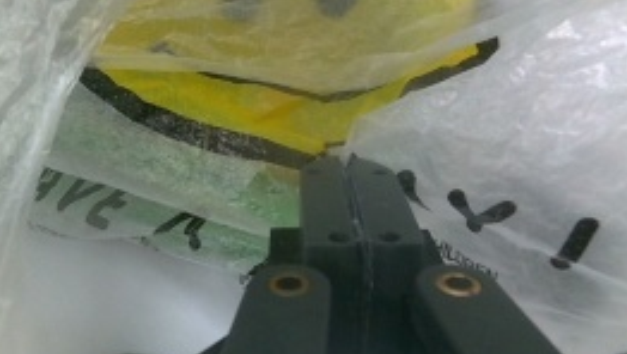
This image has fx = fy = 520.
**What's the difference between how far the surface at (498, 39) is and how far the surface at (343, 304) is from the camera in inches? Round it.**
4 inches

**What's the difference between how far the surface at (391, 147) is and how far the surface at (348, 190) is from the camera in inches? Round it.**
2 inches

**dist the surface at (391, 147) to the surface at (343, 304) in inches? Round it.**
4 inches

